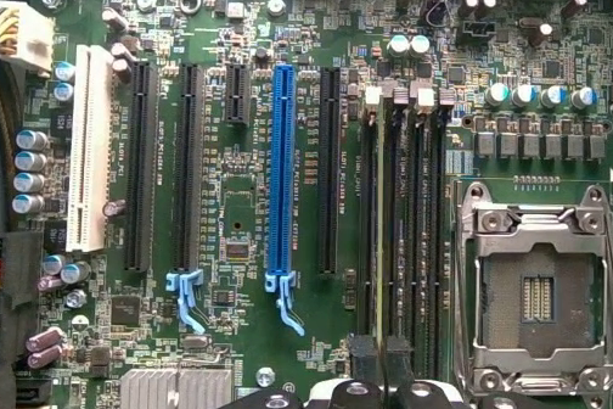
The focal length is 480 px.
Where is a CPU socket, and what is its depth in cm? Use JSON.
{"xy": [536, 291], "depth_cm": 21.6}
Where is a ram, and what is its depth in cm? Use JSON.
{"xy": [382, 224], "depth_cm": 21.3}
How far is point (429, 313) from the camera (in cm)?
21.2
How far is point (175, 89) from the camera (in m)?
0.215
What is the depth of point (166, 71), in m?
0.215
